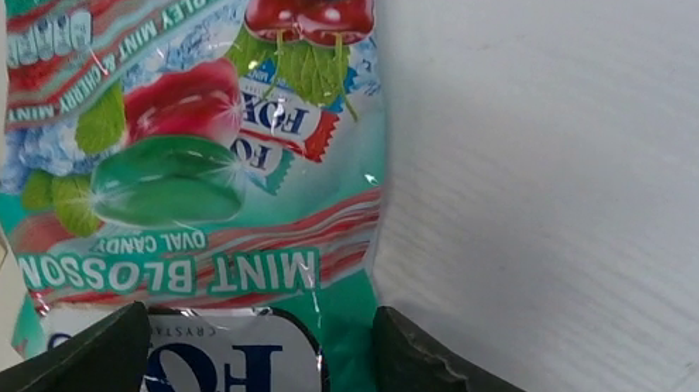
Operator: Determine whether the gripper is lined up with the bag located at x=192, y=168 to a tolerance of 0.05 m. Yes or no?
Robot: yes
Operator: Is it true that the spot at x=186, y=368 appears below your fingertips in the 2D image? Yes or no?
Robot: yes
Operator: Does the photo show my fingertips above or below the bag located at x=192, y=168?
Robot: below
